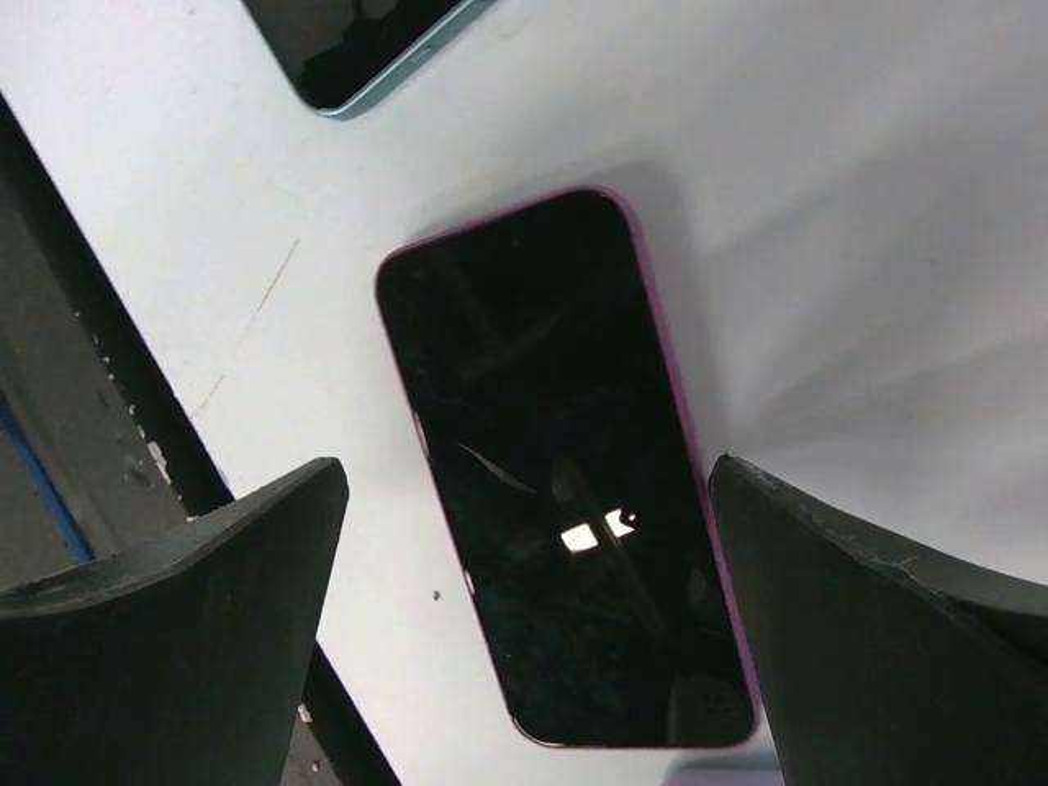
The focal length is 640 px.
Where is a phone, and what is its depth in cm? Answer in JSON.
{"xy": [529, 344], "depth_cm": 16.2}
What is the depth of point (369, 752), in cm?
21.9
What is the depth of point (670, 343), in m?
0.15
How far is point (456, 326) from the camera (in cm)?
16.7
